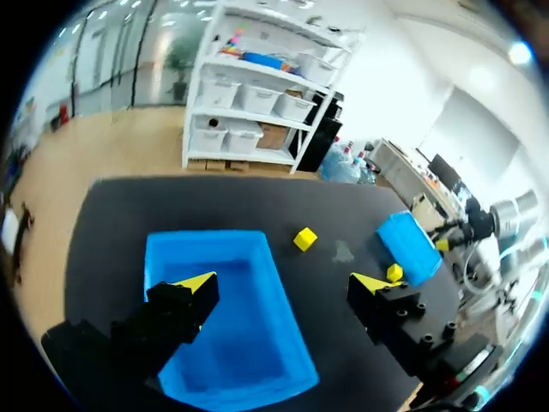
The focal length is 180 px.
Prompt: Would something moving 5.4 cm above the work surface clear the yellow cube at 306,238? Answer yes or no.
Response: yes

